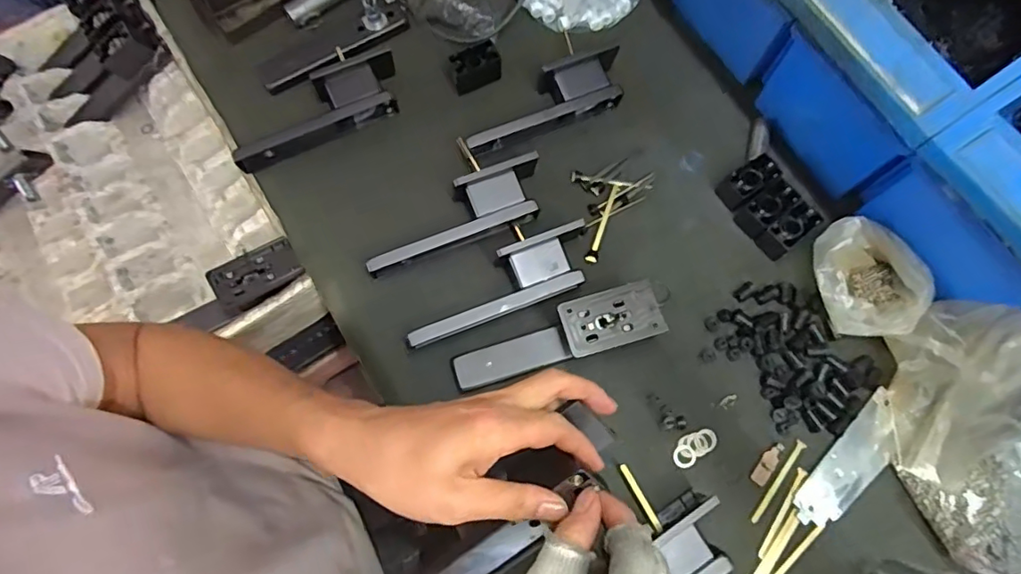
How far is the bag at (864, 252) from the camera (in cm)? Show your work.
Edge pixels: (814, 276), (933, 276)
True size ≈ 10.6 cm
Size in the image = 933 - 814 = 119 px
Focal length ≈ 550 px
Depth = focal length · true size / size in the image = 550 · 10.6 / 119 = 49.0 cm
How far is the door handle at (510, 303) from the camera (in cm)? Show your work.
Edge pixels: (406, 341), (580, 270)
True size ≈ 17.1 cm
Size in the image = √((580 - 406)² + (341 - 270)²) = 188 px
Depth = focal length · true size / size in the image = 550 · 17.1 / 188 = 50.0 cm
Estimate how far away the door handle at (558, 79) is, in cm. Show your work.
Edge pixels: (464, 143), (619, 87)
True size ≈ 16.9 cm
Size in the image = √((619 - 464)² + (143 - 87)²) = 165 px
Depth = focal length · true size / size in the image = 550 · 16.9 / 165 = 56.3 cm
